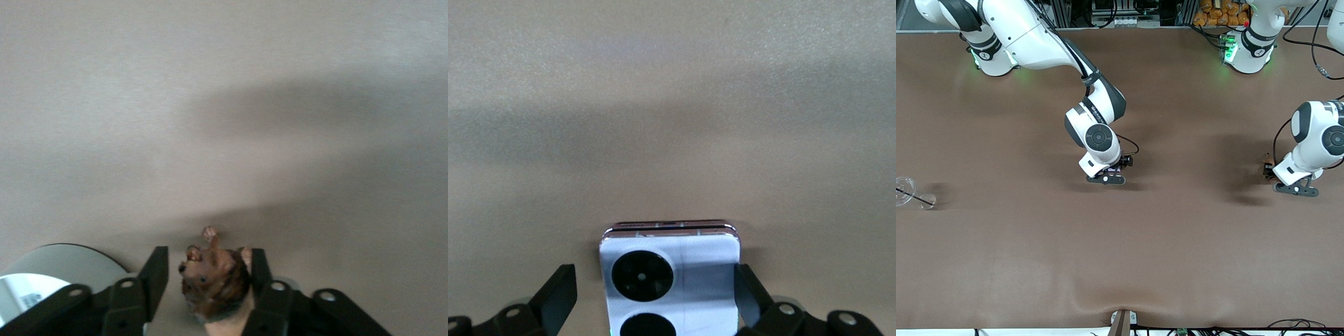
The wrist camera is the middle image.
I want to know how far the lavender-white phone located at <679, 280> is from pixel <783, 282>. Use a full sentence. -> As the crow flies, the lavender-white phone located at <679, 280> to pixel <783, 282> is 6.3 cm.
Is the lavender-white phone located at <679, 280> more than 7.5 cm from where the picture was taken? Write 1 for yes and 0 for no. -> 1
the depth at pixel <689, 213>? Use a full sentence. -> Pixel <689, 213> is at a depth of 14.6 cm.
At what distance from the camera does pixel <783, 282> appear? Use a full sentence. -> The z-distance from the camera to pixel <783, 282> is 15.6 cm.
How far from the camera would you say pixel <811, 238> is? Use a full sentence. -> Measured from the camera, pixel <811, 238> is 14.8 cm away.
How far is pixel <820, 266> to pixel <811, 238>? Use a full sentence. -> A straight line from pixel <820, 266> to pixel <811, 238> would be 1.9 cm long.
